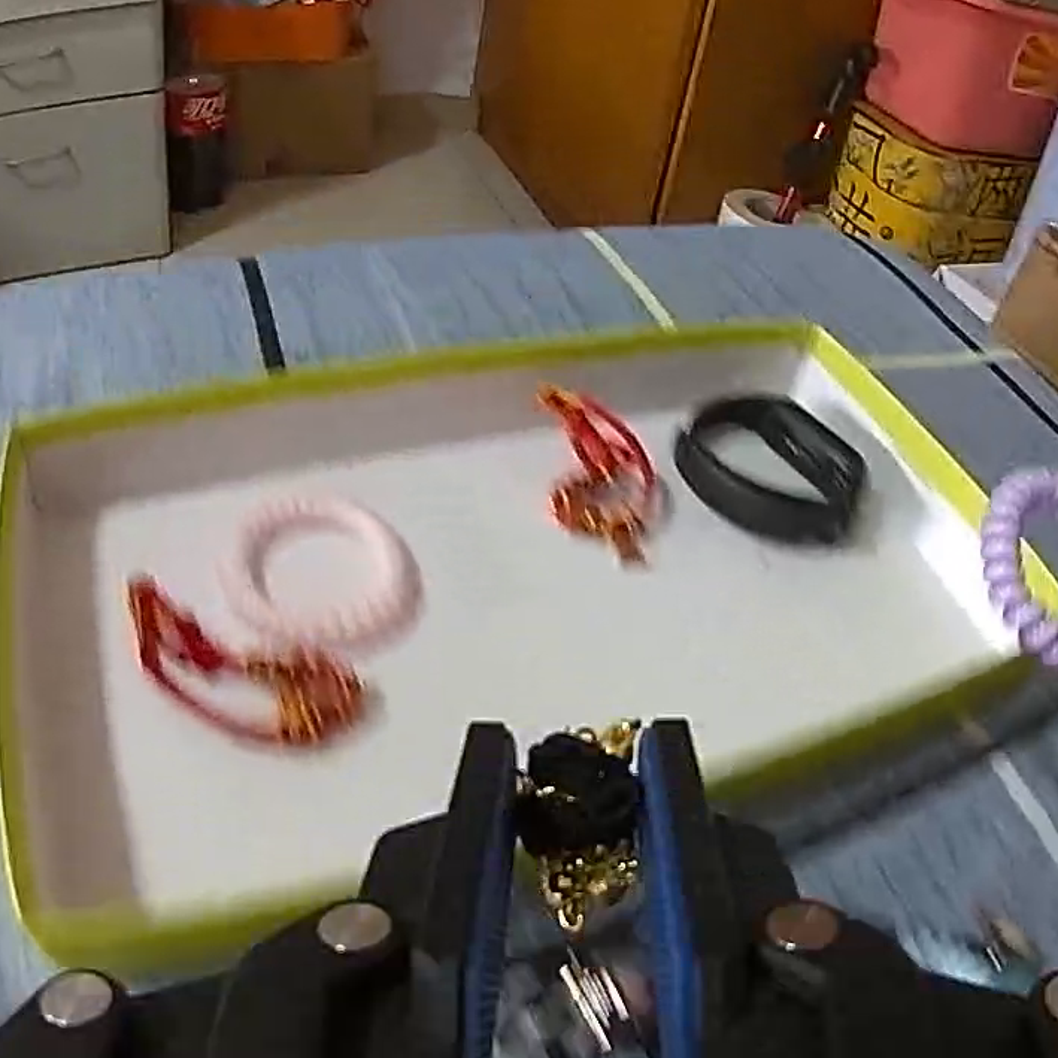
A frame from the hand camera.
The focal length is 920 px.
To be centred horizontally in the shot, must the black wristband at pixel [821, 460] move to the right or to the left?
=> left
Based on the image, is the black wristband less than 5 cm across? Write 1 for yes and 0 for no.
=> 0
